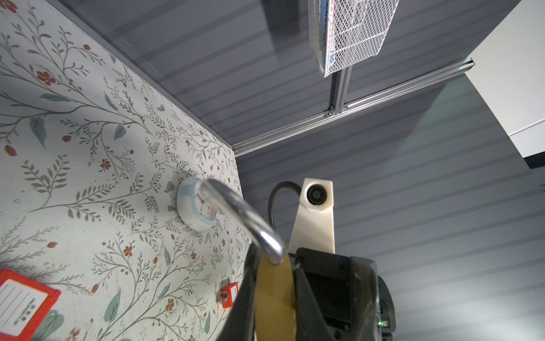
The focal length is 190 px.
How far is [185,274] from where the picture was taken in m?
0.34

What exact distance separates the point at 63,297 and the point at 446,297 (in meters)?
0.87

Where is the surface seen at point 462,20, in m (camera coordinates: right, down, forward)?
(0.516, -0.382, 0.519)

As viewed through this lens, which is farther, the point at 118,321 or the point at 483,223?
the point at 483,223

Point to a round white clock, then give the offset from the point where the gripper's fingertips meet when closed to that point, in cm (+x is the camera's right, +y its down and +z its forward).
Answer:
(189,203), offset (-15.7, 0.7, 26.8)

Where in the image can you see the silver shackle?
(236, 207)

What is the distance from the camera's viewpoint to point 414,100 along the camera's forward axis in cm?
72.9

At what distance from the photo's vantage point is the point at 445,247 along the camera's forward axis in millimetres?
607

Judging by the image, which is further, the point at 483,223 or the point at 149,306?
the point at 483,223

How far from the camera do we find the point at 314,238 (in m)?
0.20

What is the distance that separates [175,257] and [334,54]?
17.15 inches

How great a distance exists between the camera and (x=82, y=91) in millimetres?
259

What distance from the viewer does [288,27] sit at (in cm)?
41.5

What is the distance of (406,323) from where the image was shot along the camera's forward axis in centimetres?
59.0

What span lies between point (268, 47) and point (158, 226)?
419mm

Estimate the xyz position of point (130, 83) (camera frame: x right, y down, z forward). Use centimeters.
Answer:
(-25.8, -14.7, 34.6)

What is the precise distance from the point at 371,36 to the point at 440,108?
586mm

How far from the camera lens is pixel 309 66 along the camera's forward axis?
0.53 m
